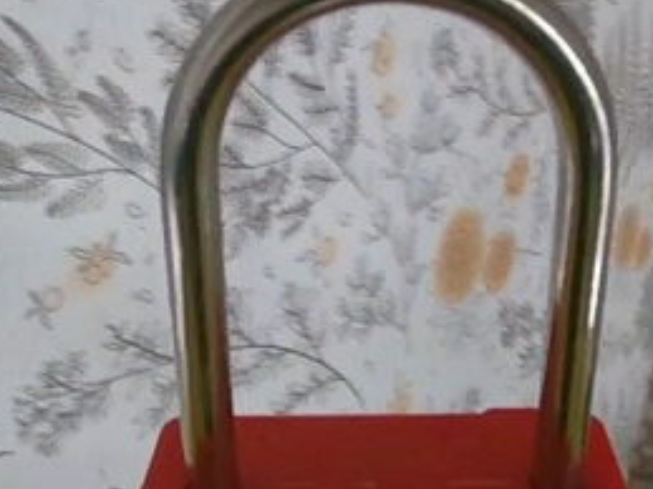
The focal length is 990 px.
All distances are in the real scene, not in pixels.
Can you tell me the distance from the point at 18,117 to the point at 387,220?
16.1cm

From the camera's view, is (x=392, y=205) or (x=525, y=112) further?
(x=525, y=112)

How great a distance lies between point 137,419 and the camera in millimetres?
261

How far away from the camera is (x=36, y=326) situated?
0.228 metres

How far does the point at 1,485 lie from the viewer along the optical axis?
0.228 metres

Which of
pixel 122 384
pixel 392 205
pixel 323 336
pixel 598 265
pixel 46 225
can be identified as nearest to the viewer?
pixel 598 265

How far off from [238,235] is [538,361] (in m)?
0.260

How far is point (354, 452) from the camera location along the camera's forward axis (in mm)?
84

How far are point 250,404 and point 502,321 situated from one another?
0.588 ft

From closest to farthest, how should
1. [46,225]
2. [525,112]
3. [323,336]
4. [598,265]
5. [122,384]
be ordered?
[598,265] → [46,225] → [122,384] → [323,336] → [525,112]

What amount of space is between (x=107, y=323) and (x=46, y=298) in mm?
21

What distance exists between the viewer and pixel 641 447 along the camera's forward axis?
0.731 meters

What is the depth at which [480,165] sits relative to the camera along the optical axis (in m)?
0.396

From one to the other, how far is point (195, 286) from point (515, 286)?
386mm

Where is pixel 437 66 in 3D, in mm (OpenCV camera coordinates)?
(40, -64, 353)

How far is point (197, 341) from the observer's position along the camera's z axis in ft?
0.253

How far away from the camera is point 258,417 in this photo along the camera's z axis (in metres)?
0.089

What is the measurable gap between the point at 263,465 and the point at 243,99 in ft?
0.644

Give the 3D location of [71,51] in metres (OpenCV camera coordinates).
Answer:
(-0.056, -0.043, 0.220)

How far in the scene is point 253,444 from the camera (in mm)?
85

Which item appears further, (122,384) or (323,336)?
(323,336)

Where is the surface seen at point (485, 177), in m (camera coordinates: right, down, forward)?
(0.066, -0.028, 0.402)
